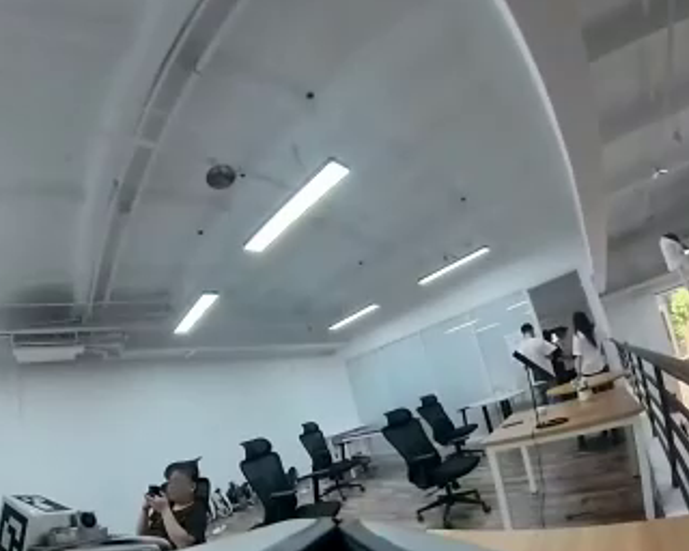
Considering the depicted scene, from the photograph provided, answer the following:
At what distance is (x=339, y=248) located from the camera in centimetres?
517.4

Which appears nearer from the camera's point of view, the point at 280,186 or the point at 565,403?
the point at 565,403

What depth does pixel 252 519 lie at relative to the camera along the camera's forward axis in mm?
3582

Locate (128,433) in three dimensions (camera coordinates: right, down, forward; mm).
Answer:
(-3385, 2246, 4026)

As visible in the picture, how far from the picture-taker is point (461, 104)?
122.54 inches

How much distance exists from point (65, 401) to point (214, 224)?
11.598 ft

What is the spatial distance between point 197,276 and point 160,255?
78.5 cm

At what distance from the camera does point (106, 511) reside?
125.04 inches

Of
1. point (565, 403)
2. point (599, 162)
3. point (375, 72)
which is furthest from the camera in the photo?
point (375, 72)

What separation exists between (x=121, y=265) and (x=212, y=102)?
251.7 centimetres

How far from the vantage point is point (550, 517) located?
1664 millimetres

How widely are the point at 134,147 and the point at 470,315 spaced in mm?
5198

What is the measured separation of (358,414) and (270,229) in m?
4.701

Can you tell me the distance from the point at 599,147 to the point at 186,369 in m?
5.956

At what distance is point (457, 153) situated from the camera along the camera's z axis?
12.553 ft

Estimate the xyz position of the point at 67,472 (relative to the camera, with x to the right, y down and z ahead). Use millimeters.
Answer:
(-4017, 2514, 3190)

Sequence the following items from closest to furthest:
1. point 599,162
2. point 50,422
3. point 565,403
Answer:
point 599,162 < point 565,403 < point 50,422

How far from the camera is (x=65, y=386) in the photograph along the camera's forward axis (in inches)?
151.84

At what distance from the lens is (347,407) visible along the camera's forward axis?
646.5cm

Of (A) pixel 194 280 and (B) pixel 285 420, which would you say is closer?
(A) pixel 194 280

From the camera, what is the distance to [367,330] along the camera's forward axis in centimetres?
660.3

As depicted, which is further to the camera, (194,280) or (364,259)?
(364,259)

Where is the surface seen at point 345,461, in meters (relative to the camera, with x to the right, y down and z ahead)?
(0.016, 2.629, 4.100)
